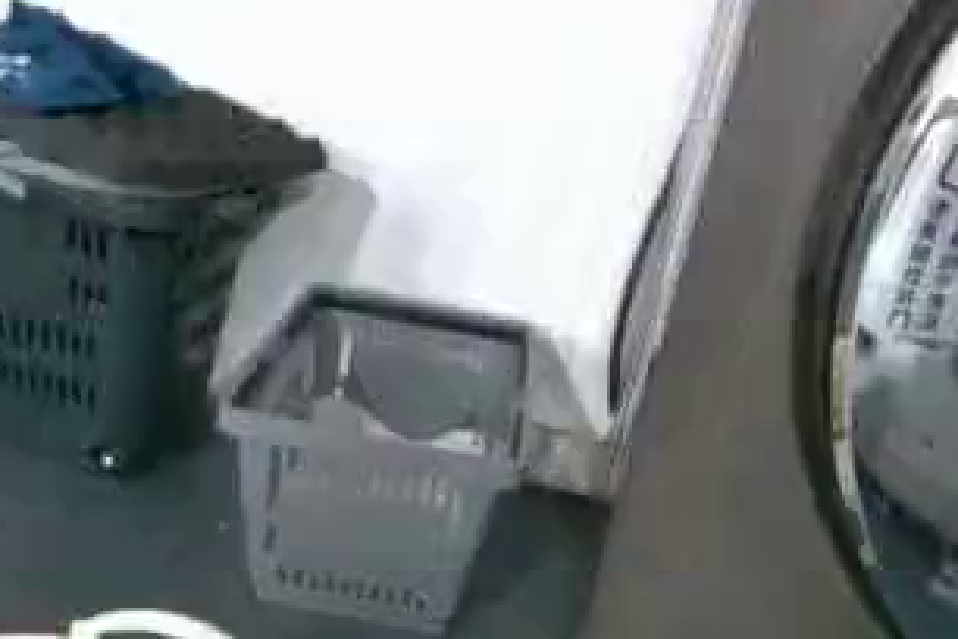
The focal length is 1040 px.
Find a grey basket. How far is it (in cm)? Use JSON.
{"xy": [336, 389], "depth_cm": 134.2}
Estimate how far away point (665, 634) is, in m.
0.635
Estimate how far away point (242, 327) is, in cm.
138.9
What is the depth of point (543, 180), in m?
1.244
